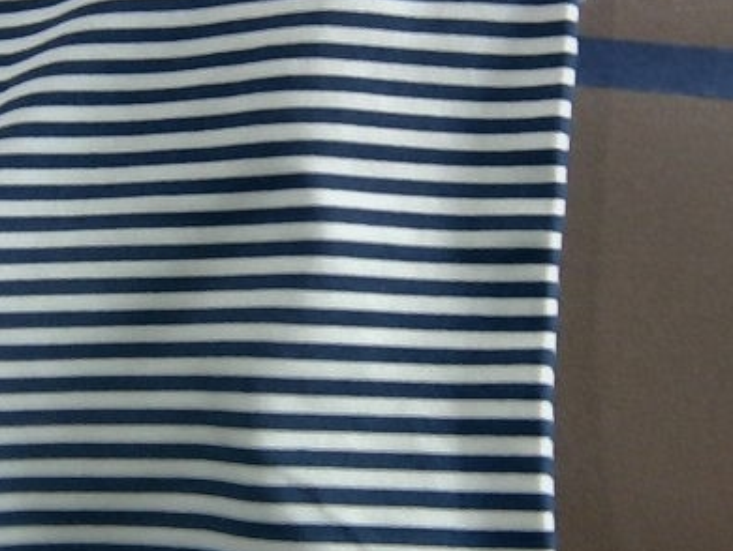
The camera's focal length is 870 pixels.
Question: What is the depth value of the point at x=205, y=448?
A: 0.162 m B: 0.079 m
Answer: A: 0.162 m

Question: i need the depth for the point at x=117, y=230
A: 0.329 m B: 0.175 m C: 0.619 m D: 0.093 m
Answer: B: 0.175 m

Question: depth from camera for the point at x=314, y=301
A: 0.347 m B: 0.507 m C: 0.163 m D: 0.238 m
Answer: C: 0.163 m

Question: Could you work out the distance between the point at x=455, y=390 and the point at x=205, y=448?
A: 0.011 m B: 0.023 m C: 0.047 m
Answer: C: 0.047 m

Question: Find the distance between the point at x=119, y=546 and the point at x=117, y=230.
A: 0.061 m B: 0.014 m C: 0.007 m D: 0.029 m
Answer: A: 0.061 m

